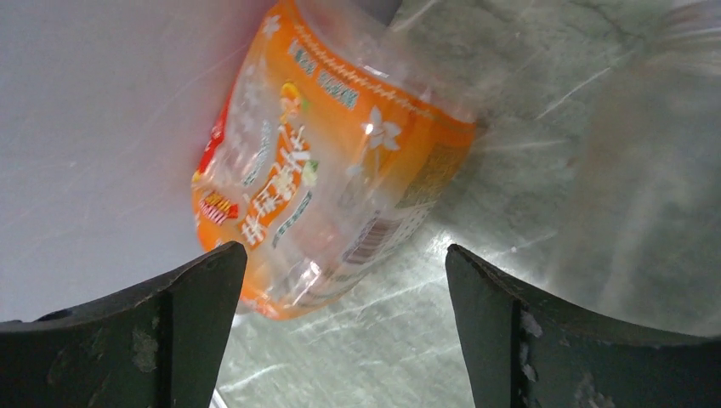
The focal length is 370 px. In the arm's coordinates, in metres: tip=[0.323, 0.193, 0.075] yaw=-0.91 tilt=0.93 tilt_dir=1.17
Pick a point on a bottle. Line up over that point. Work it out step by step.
Bottle: at (634, 263)
Spot straight below the gripper: (347, 248)
Gap right in the picture ≈ 0.100 m
Gap up in the picture ≈ -0.005 m
Picture right, in the arm's axes = (cos(yaw), sin(yaw)) = (cos(-0.91), sin(-0.91)) = (0.614, -0.790)
Picture up, in the arm's axes = (-sin(yaw), cos(yaw)) = (0.790, 0.614)
Move = gap right × picture right + gap up × picture up = 0.100 × (0.614, -0.790) + (-0.005) × (0.790, 0.614) = (0.057, -0.082) m
Goal = tip + move = (0.323, 0.193) + (0.057, -0.082) = (0.380, 0.111) m
Distance to move = √(0.057² + (-0.082)²) = 0.100 m
Lined up before moving (within 0.02 m)? 0.100 ≥ 0.02, so no
